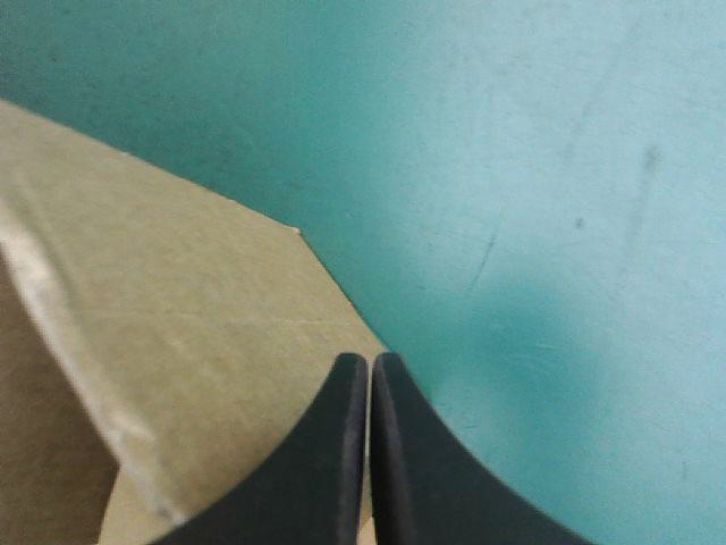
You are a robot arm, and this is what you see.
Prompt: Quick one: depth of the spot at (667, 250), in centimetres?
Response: 22.8 centimetres.

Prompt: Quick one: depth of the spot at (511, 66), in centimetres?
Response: 24.6 centimetres.

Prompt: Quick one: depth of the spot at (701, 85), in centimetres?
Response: 22.6 centimetres.

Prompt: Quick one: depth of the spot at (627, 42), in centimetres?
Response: 23.4 centimetres.

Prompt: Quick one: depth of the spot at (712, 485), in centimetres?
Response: 21.8 centimetres.

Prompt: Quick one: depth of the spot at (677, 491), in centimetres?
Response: 22.1 centimetres.

